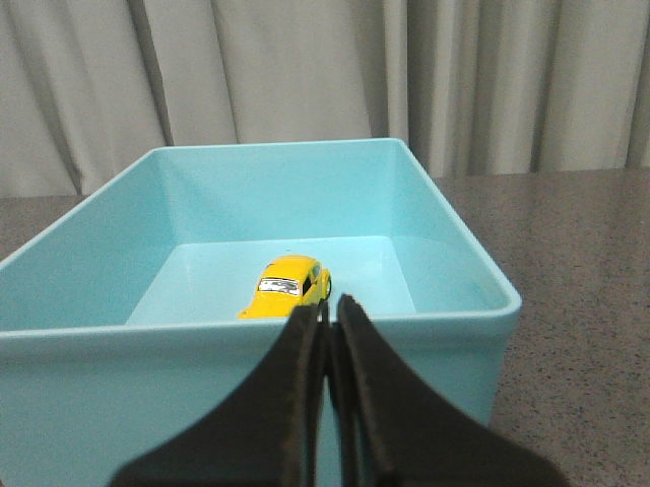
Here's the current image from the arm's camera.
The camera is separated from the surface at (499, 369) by 20 centimeters.
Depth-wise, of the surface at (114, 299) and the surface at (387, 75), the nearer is the surface at (114, 299).
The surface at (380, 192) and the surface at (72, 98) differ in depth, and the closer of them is the surface at (380, 192).
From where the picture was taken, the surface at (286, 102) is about 67 centimeters away.
